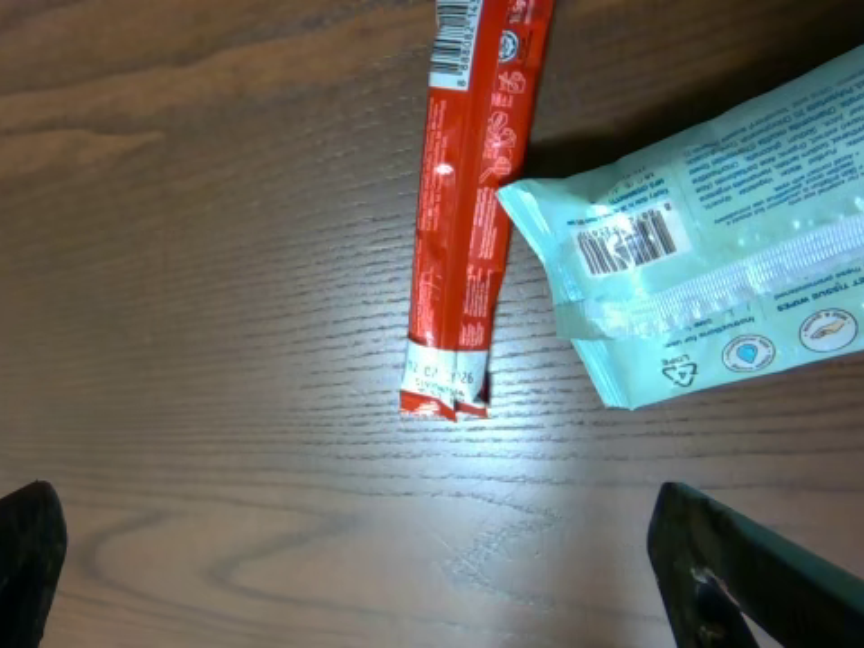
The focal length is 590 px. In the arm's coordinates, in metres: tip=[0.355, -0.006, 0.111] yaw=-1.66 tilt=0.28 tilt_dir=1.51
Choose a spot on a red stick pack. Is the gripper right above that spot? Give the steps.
Red stick pack: pixel (488, 53)
Going straight down, the gripper lands at: (446, 291)
Error right in the picture ≈ 0.007 m
Error up in the picture ≈ 0.071 m
Picture right, in the arm's axes = (cos(yaw), sin(yaw)) = (cos(-1.66), sin(-1.66)) = (-0.089, -0.996)
Picture up, in the arm's axes = (-sin(yaw), cos(yaw)) = (0.996, -0.089)
Move = error right × picture right + error up × picture up = 0.007 × (-0.089, -0.996) + 0.071 × (0.996, -0.089) = (0.070, -0.013) m
Goal = tip + move = (0.355, -0.006) + (0.070, -0.013) = (0.425, -0.019) m
Length of the move = √(0.070² + (-0.013)²) = 0.071 m
Lined up (within 0.02 m)? 0.071 ≥ 0.02, so no
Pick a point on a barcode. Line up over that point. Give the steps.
Barcode: pixel (629, 243)
Going straight down, the gripper lands at: (446, 291)
Error right in the picture ≈ 0.049 m
Error up in the picture ≈ 0.024 m
Picture right, in the arm's axes = (cos(yaw), sin(yaw)) = (cos(-1.66), sin(-1.66)) = (-0.089, -0.996)
Picture up, in the arm's axes = (-sin(yaw), cos(yaw)) = (0.996, -0.089)
Move = error right × picture right + error up × picture up = 0.049 × (-0.089, -0.996) + 0.024 × (0.996, -0.089) = (0.020, -0.051) m
Goal = tip + move = (0.355, -0.006) + (0.020, -0.051) = (0.375, -0.057) m
Length of the move = √(0.020² + (-0.051)²) = 0.055 m
Lined up already (within 0.02 m)? 0.055 ≥ 0.02, so no
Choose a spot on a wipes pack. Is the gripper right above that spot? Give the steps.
Wipes pack: pixel (733, 252)
Going straight down, the gripper lands at: (446, 291)
Error right in the picture ≈ 0.074 m
Error up in the picture ≈ 0.025 m
Picture right, in the arm's axes = (cos(yaw), sin(yaw)) = (cos(-1.66), sin(-1.66)) = (-0.089, -0.996)
Picture up, in the arm's axes = (-sin(yaw), cos(yaw)) = (0.996, -0.089)
Move = error right × picture right + error up × picture up = 0.074 × (-0.089, -0.996) + 0.025 × (0.996, -0.089) = (0.018, -0.076) m
Goal = tip + move = (0.355, -0.006) + (0.018, -0.076) = (0.373, -0.082) m
Length of the move = √(0.018² + (-0.076)²) = 0.078 m
Lined up (within 0.02 m)? 0.078 ≥ 0.02, so no
